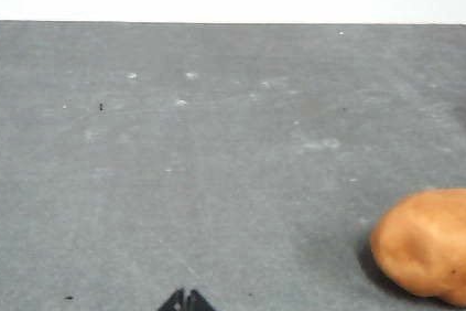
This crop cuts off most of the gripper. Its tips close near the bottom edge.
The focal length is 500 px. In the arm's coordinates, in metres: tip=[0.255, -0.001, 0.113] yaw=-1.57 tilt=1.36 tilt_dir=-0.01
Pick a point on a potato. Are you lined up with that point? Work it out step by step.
Potato: at (455, 247)
Where the gripper would land if lowered vertically: below the image
Error right in the image ≈ 0.133 m
Error up in the image ≈ 0.097 m
Image right, in the arm's axes = (cos(yaw), sin(yaw)) = (cos(-1.57), sin(-1.57)) = (0.001, -1.000)
Image up, in the arm's axes = (-sin(yaw), cos(yaw)) = (1.000, 0.001)
Move = error right * image right + error up * image up = 0.133 * (0.001, -1.000) + 0.097 * (1.000, 0.001) = (0.097, -0.133) m
Target = tip + move = (0.255, -0.001) + (0.097, -0.133) = (0.352, -0.134) m
Distance to move = sqrt(0.097^2 + (-0.133)^2) = 0.165 m
Lined up (within 0.02 m)? 0.165 >= 0.02, so no
